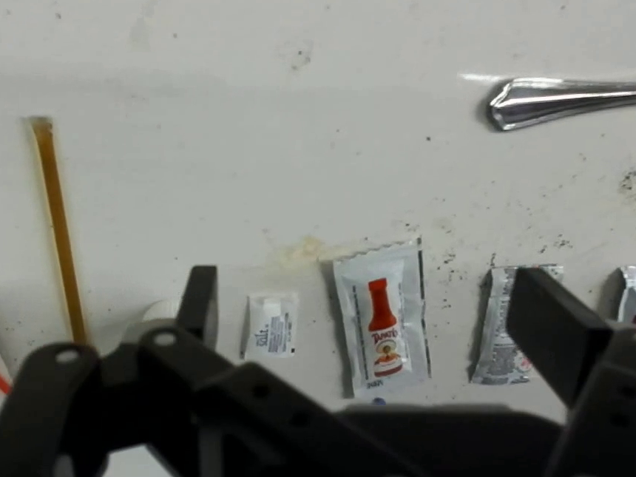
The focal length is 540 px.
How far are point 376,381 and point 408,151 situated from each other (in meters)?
0.12

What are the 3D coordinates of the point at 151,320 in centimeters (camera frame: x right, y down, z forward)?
(-7.7, 3.8, 24.4)

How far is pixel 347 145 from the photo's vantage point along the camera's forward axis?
0.24 m

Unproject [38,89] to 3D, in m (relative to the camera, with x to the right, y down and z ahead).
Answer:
(-0.107, -0.057, 0.198)

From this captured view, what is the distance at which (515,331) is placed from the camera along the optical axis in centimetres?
16.3

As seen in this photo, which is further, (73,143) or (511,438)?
(73,143)

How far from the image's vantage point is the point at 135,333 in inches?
9.75

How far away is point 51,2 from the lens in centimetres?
18.7

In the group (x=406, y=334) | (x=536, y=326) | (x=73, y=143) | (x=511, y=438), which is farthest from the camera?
(x=406, y=334)

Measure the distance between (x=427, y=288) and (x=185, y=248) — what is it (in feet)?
0.40

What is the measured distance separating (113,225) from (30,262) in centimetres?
4.0

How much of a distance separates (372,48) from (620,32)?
4.18 inches

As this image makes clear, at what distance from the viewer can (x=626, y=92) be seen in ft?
0.83

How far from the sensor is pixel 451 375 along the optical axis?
0.31 metres

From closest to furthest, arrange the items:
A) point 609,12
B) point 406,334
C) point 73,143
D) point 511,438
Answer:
point 511,438, point 73,143, point 609,12, point 406,334

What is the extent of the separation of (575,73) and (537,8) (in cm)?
3.5

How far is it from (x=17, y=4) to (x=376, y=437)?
0.19 metres

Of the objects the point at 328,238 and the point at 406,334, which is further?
the point at 406,334

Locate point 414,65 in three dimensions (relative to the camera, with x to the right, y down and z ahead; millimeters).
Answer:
(39, -71, 228)

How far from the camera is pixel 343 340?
0.28 meters

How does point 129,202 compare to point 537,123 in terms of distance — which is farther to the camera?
point 537,123

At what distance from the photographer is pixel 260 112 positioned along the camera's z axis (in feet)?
0.73

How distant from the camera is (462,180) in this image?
256 millimetres
